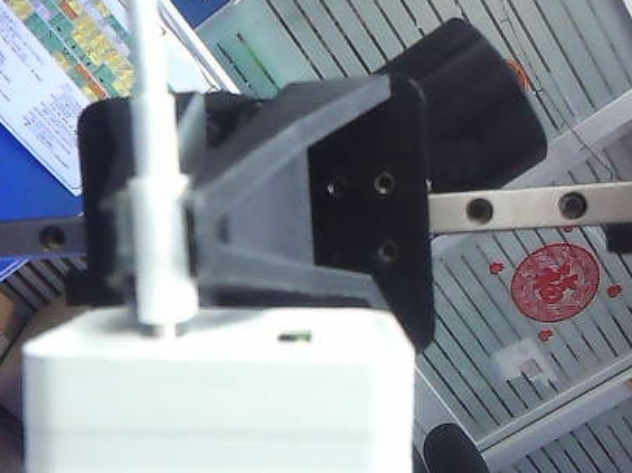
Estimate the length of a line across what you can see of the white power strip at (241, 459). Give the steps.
Actual size ≈ 4.0 cm
Edge pixels: (27, 459), (409, 459)
Size in the image = 409 - 27 = 382 px
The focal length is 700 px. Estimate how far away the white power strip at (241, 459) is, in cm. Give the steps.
Depth = focal length * actual size / size in the image = 700 * 4.0 / 382 = 7.3 cm
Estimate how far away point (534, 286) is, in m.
2.791
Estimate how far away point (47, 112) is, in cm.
76.6
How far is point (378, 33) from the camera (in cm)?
239.2
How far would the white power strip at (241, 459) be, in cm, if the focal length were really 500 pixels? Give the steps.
Depth = focal length * actual size / size in the image = 500 * 4.0 / 382 = 5.2 cm
